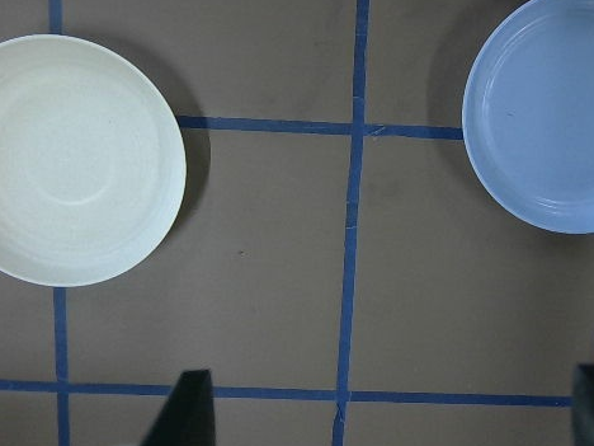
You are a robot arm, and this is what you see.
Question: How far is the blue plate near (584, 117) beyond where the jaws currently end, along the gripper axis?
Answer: 0.343 m

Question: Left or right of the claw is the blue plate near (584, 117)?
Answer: right

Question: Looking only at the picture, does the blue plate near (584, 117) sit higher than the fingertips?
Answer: yes

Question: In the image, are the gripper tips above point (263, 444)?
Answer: yes

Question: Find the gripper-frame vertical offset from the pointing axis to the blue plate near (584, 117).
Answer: up 0.062 m

